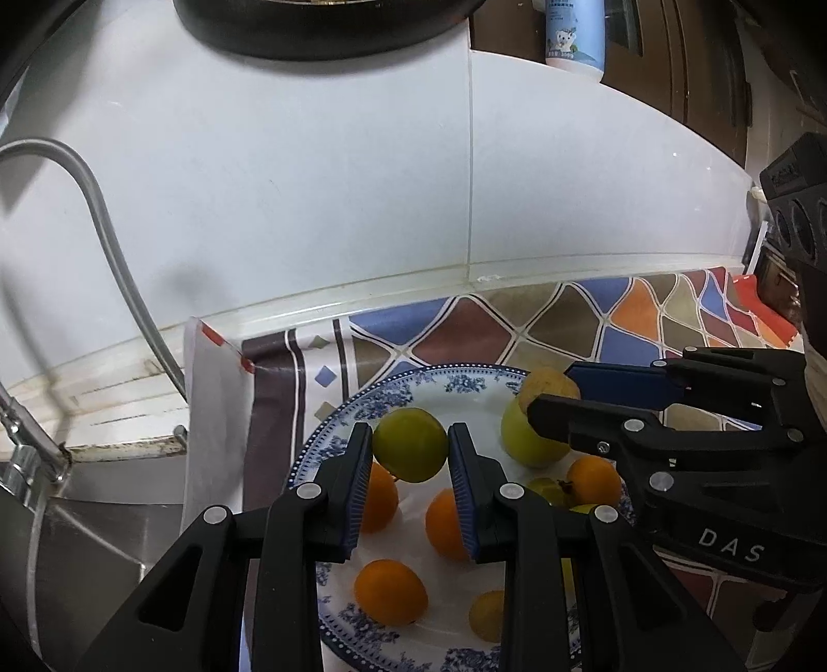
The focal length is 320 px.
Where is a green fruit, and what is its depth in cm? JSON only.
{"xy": [410, 451], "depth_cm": 10.6}
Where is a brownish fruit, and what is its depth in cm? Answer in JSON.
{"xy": [547, 385], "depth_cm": 12.6}
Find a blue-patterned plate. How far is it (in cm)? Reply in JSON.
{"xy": [331, 444], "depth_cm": 18.9}
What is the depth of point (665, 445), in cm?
6.5
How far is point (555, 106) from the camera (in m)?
0.181
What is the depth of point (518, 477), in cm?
17.1
